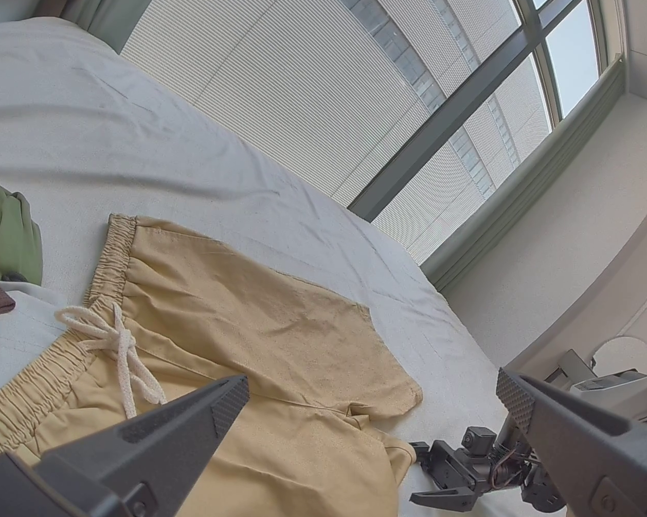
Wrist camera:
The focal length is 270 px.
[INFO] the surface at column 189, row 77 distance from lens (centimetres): 83.9
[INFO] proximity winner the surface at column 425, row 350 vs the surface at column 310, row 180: surface at column 425, row 350
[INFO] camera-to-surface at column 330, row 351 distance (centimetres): 38.9
